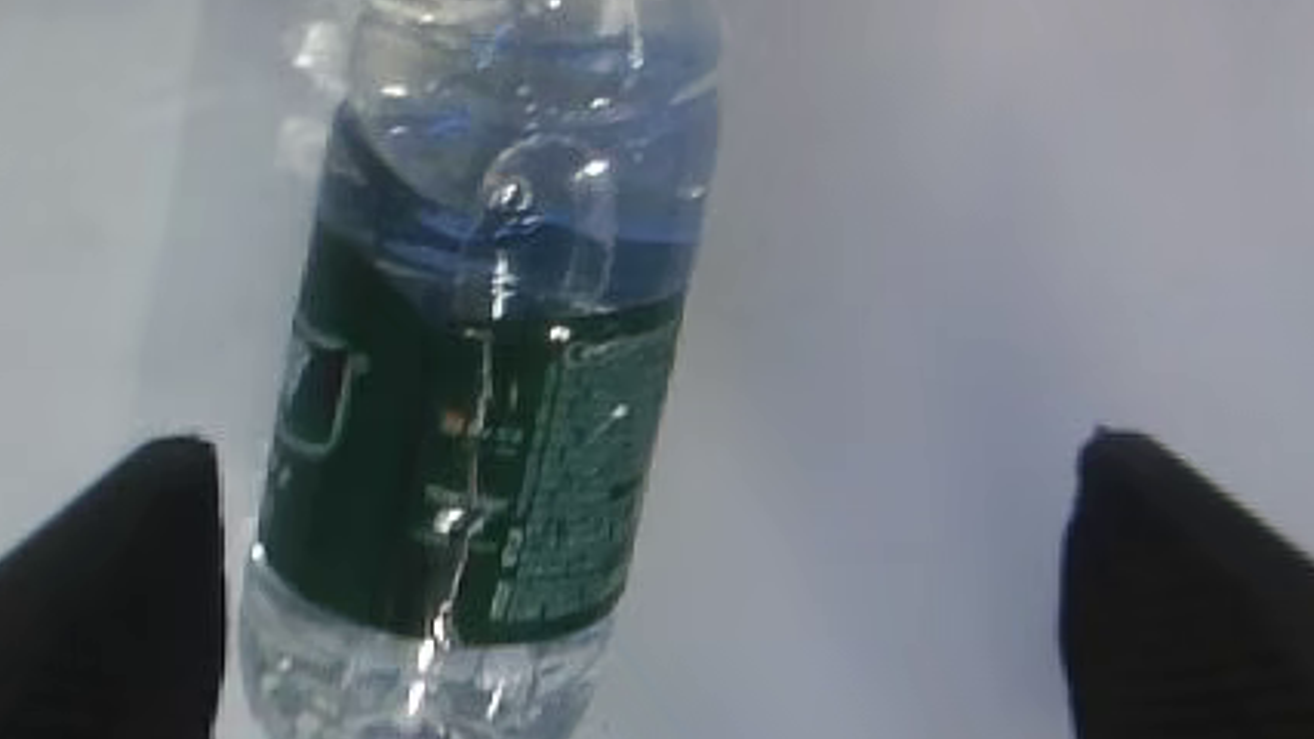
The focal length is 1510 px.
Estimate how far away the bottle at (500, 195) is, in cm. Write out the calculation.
Real span: about 5.7 cm
Edges: (328, 163), (700, 234)
Span in pixels = sqrt((700 - 328)^2 + (234 - 163)^2) = 379 px
Distance = focal length * real span / span in pixels = 1510 * 5.7 / 379 = 22.7 cm
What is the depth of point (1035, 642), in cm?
30.8
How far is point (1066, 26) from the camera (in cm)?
27.7
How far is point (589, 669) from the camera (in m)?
0.241
